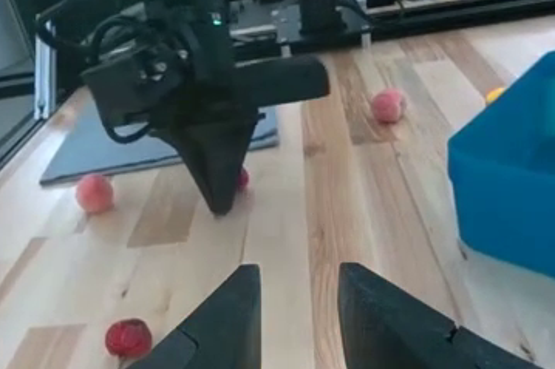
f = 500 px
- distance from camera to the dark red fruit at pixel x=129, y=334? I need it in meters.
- 0.268 m
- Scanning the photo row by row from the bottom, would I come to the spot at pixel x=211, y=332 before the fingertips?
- Yes
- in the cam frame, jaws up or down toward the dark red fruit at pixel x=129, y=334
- Down
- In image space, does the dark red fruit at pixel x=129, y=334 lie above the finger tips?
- No
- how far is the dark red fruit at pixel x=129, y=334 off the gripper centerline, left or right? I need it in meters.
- Left: 0.077 m
